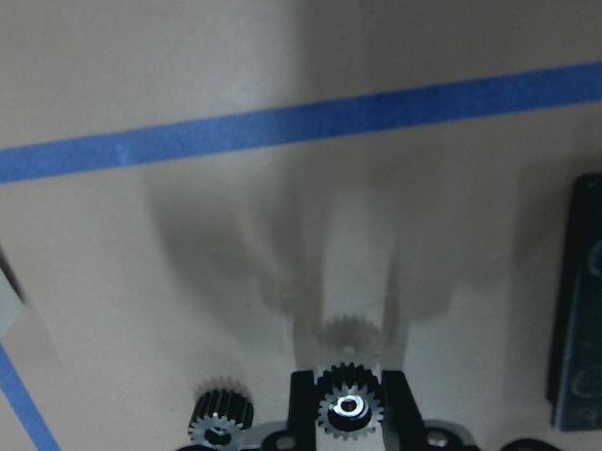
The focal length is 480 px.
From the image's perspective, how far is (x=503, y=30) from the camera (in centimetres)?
11.4

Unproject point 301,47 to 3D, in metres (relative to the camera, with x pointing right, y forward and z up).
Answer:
(0.000, 0.119, 0.044)

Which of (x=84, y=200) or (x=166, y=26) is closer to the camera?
(x=166, y=26)

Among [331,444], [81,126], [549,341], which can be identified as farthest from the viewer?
[549,341]

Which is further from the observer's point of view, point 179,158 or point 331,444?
point 179,158

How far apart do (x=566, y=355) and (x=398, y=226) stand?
0.214ft

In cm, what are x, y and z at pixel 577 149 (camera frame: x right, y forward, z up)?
(7.3, 12.5, 2.0)

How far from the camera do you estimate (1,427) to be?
18.6 centimetres

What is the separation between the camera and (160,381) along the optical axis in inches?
6.68

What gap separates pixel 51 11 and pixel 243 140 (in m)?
0.055

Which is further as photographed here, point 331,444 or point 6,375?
point 6,375

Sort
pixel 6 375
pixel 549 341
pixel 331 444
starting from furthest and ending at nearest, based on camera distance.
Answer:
pixel 6 375, pixel 549 341, pixel 331 444

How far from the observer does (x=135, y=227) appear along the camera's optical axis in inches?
5.64

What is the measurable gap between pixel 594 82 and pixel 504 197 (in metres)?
0.035

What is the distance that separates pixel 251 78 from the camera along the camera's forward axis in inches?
4.82

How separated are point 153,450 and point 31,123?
5.07 inches

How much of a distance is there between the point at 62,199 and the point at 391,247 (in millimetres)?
97

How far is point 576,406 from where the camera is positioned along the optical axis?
15.0 centimetres

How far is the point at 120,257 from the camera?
0.148 metres

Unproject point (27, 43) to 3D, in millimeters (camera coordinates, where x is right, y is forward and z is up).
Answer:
(-69, 122, 46)

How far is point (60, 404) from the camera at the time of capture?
17.8 centimetres

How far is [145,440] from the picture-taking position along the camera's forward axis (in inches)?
7.23

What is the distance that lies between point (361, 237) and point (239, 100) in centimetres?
5.2
